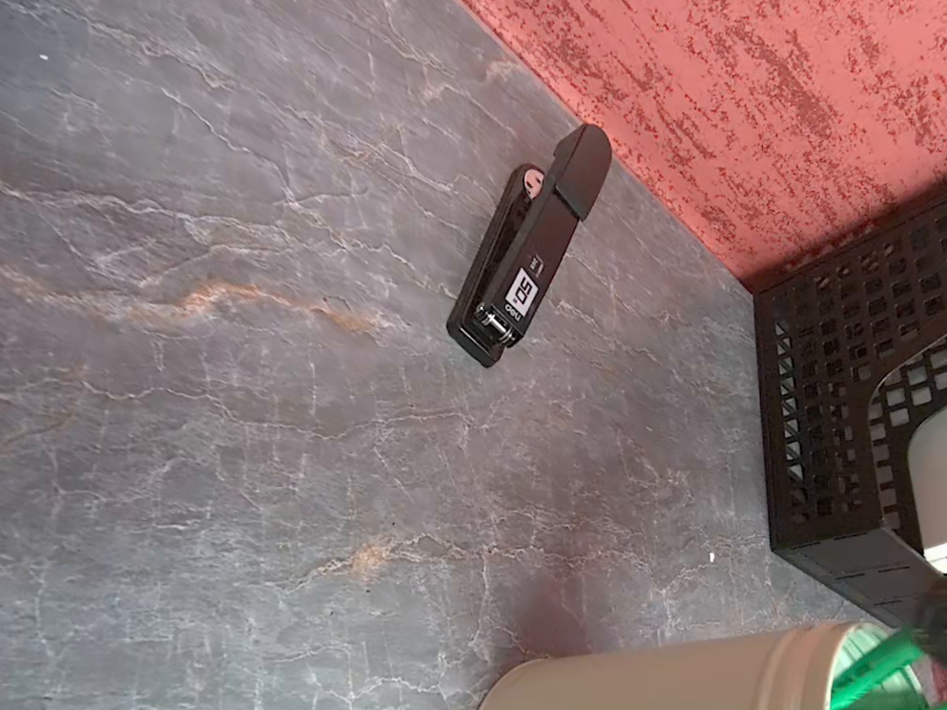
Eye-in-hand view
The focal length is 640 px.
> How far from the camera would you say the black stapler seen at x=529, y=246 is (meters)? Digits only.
0.332
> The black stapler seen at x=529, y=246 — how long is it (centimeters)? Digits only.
14.6
